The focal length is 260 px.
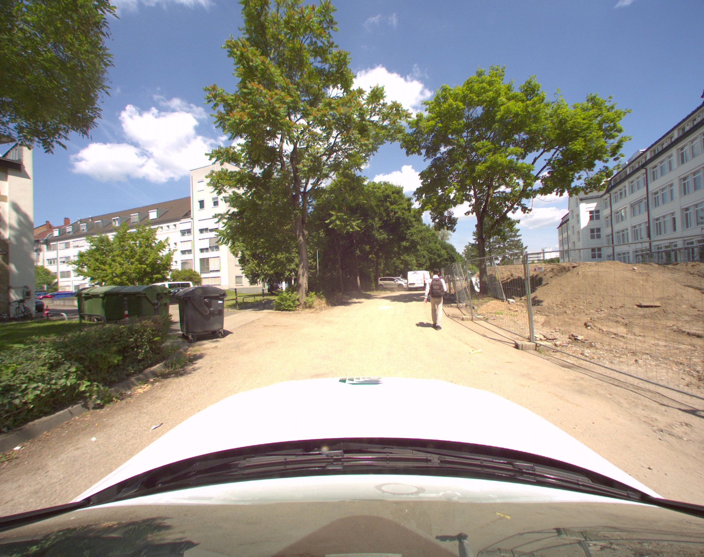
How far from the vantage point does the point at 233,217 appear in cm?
1348

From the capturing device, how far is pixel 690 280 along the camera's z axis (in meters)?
13.2

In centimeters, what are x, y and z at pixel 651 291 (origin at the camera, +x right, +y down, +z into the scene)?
(1129, 56, 1009)

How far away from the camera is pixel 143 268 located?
28477 mm

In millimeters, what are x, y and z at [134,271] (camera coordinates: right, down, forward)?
(-22695, -506, 26886)

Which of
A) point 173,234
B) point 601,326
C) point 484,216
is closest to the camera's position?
point 601,326

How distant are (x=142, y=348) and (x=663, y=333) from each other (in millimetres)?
10664

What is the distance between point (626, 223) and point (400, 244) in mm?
49954

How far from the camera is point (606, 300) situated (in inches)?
406

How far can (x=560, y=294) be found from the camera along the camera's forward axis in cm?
1176

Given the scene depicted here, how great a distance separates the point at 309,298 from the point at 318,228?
610 centimetres

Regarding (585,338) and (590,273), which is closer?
(585,338)

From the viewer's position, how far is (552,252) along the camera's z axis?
4.69 meters

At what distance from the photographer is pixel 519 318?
8533 millimetres

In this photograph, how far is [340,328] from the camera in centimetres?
839

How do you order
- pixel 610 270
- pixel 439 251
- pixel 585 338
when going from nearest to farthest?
pixel 585 338
pixel 610 270
pixel 439 251

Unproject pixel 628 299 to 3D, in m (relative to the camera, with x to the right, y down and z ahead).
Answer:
(10.31, 0.85, 9.99)

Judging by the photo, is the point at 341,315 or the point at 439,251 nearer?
the point at 341,315

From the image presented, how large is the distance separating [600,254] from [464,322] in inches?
2870

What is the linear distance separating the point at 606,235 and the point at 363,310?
68.7m

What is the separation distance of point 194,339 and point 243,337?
116 cm

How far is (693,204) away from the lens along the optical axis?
3181 cm

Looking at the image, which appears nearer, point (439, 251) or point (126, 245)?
point (126, 245)
